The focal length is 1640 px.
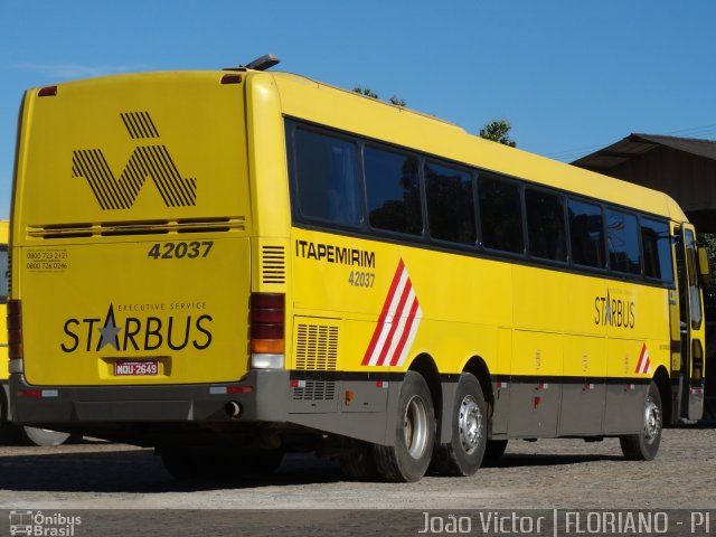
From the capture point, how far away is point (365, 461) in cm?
1511

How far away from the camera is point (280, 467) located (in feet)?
61.9

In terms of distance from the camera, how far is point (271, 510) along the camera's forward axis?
40.1ft

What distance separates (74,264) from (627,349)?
9222mm

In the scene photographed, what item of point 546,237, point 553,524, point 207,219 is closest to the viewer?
point 553,524

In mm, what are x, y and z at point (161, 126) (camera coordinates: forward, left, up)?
(13852, 1659, 1196)

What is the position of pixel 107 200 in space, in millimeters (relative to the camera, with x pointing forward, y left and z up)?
(13953, 2128, 576)

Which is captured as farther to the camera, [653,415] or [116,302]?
[653,415]

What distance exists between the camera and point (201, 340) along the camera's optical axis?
13523mm

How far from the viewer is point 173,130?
45.3ft

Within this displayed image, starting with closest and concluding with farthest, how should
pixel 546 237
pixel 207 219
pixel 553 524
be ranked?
pixel 553 524 → pixel 207 219 → pixel 546 237

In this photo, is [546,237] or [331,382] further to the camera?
[546,237]

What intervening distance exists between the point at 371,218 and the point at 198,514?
12.8ft

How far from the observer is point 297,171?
13.7m

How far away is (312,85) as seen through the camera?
569 inches

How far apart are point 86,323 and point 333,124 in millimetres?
2767

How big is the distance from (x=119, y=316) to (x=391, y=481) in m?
3.10

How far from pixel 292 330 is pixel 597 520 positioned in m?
3.17

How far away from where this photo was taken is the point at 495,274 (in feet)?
57.0

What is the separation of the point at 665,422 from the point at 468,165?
6.86 m

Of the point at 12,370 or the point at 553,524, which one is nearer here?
the point at 553,524

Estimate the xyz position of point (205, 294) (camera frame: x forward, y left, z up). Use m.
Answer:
(13.52, 1.26, -0.22)

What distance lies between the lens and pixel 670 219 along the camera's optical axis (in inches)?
912
